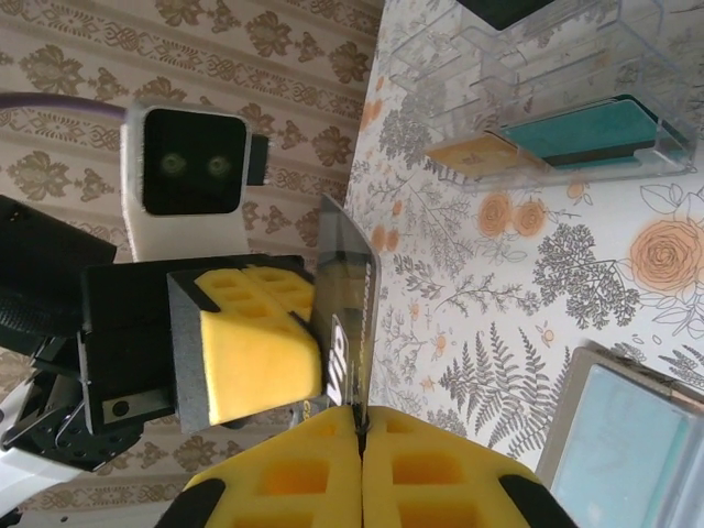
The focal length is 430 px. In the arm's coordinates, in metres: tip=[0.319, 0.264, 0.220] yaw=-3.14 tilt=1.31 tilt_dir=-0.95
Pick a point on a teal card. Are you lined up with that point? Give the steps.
Teal card: pixel (583, 127)
Where the gripper would land if it went straight down: right of the image
Error right in the image ≈ -0.022 m
Error up in the image ≈ 0.167 m
Image right, in the arm's axes = (cos(yaw), sin(yaw)) = (cos(-3.14), sin(-3.14)) = (-1.000, -0.002)
Image up, in the arm's axes = (-sin(yaw), cos(yaw)) = (0.002, -1.000)
Move = error right · image right + error up · image up = -0.022 · (-1.000, -0.002) + 0.167 · (0.002, -1.000) = (0.022, -0.167) m
Goal = tip + move = (0.319, 0.264) + (0.022, -0.167) = (0.341, 0.097) m
Distance to move = √(0.022² + (-0.167)²) = 0.168 m
Lined up (within 0.02 m)? 0.168 ≥ 0.02, so no
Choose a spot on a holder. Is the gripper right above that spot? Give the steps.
Holder: pixel (629, 440)
Where the gripper would land if it went straight down: right of the image
Error right in the image ≈ -0.074 m
Error up in the image ≈ 0.005 m
Image right, in the arm's axes = (cos(yaw), sin(yaw)) = (cos(-3.14), sin(-3.14)) = (-1.000, -0.002)
Image up, in the arm's axes = (-sin(yaw), cos(yaw)) = (0.002, -1.000)
Move = error right · image right + error up · image up = -0.074 · (-1.000, -0.002) + 0.005 · (0.002, -1.000) = (0.074, -0.005) m
Goal = tip + move = (0.319, 0.264) + (0.074, -0.005) = (0.393, 0.259) m
Distance to move = √(0.074² + (-0.005)²) = 0.074 m
Lined up (within 0.02 m)? 0.074 ≥ 0.02, so no
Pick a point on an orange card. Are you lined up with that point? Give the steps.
Orange card: pixel (475, 154)
Where the gripper would land if it went straight down: right of the image
Error right in the image ≈ -0.112 m
Error up in the image ≈ 0.220 m
Image right, in the arm's axes = (cos(yaw), sin(yaw)) = (cos(-3.14), sin(-3.14)) = (-1.000, -0.002)
Image up, in the arm's axes = (-sin(yaw), cos(yaw)) = (0.002, -1.000)
Move = error right · image right + error up · image up = -0.112 · (-1.000, -0.002) + 0.220 · (0.002, -1.000) = (0.112, -0.220) m
Goal = tip + move = (0.319, 0.264) + (0.112, -0.220) = (0.431, 0.044) m
Distance to move = √(0.112² + (-0.220)²) = 0.247 m
Lined up (within 0.02 m)? 0.247 ≥ 0.02, so no
